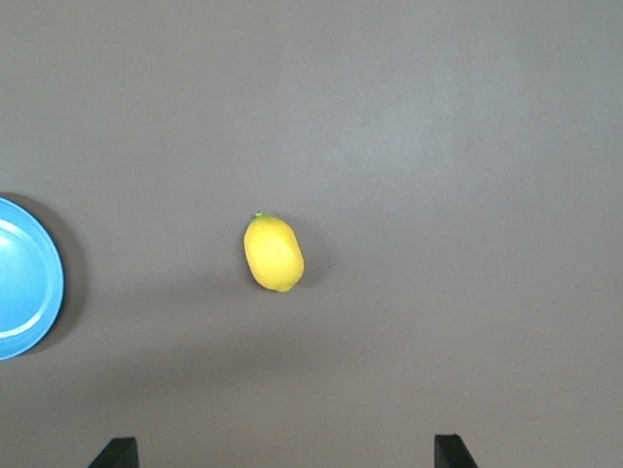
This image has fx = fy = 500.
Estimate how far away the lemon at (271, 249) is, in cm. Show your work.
Real size ≈ 9.3 cm
Opposite edges: (259, 212), (285, 291)
Apparent size = √((285 − 259)² + (291 − 212)²) = 83 px
Distance = focal length × real size / apparent size = 500 × 9.3 / 83 = 56.0 cm
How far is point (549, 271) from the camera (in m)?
0.599
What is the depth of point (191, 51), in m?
0.561
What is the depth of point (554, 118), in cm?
57.5
